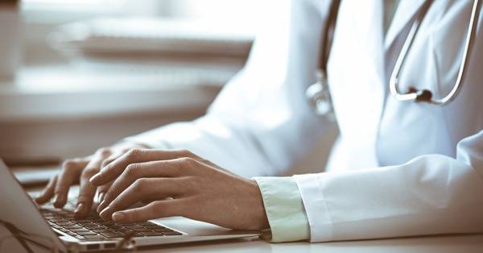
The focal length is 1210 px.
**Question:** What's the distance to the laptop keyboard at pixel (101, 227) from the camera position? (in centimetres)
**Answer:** 98.4 cm

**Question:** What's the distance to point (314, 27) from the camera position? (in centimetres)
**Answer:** 144.9 cm

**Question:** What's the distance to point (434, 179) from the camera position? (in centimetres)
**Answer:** 103.4 cm

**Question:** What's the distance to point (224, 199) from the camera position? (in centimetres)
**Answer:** 99.2 cm

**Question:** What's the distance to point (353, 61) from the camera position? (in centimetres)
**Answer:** 127.5 cm

